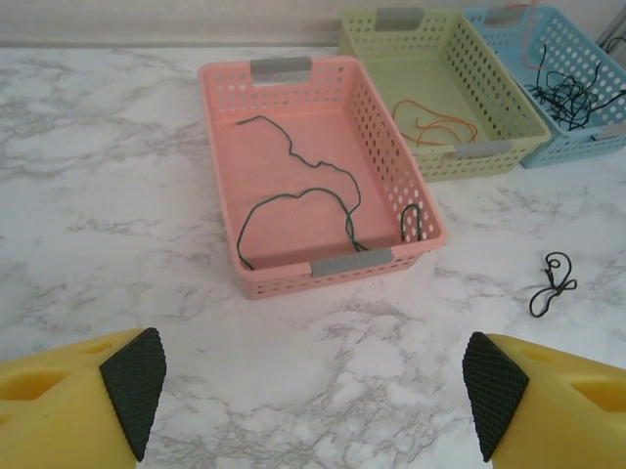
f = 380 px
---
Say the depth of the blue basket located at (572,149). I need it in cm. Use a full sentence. The blue basket located at (572,149) sits 54.1 cm from the camera.
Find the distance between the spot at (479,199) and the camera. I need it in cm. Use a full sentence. The depth of the spot at (479,199) is 51.8 cm.
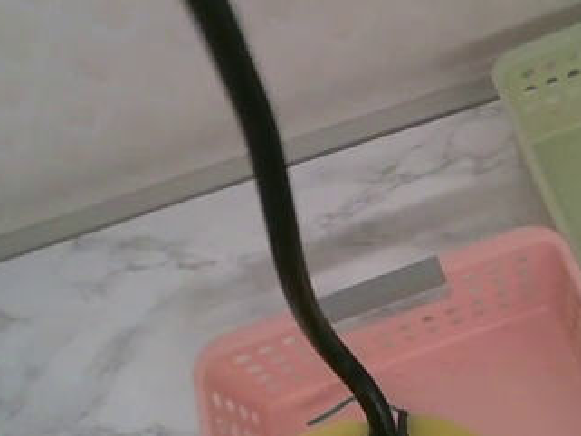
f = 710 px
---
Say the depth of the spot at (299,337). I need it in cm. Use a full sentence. The spot at (299,337) lies at roughly 38.9 cm from the camera.
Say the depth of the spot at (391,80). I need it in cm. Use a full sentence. The depth of the spot at (391,80) is 52.7 cm.
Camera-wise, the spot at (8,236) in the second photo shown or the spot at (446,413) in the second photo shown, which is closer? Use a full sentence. The nearer to the camera, of the spot at (8,236) in the second photo shown and the spot at (446,413) in the second photo shown, is the spot at (446,413) in the second photo shown.
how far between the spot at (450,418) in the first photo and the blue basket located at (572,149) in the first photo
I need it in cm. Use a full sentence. The distance separating the spot at (450,418) in the first photo and the blue basket located at (572,149) in the first photo is roughly 42.3 cm.
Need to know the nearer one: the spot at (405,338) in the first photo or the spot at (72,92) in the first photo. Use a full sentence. Between the spot at (405,338) in the first photo and the spot at (72,92) in the first photo, the one more in the foreground is the spot at (405,338) in the first photo.
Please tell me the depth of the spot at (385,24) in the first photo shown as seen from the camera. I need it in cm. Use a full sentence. Relative to the camera, the spot at (385,24) in the first photo shown sits at a depth of 60.2 cm.
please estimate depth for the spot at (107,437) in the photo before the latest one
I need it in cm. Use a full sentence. From where the picture was taken, the spot at (107,437) in the photo before the latest one is about 7.2 cm away.
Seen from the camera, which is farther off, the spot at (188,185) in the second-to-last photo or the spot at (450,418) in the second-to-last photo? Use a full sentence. Of the spot at (188,185) in the second-to-last photo and the spot at (450,418) in the second-to-last photo, the one sitting further away is the spot at (188,185) in the second-to-last photo.
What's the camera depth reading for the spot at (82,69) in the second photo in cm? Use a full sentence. Measured from the camera, the spot at (82,69) in the second photo is 47.6 cm away.
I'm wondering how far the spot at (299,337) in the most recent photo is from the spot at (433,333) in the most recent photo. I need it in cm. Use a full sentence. As the crow flies, the spot at (433,333) in the most recent photo to the spot at (299,337) in the most recent photo is 8.5 cm.
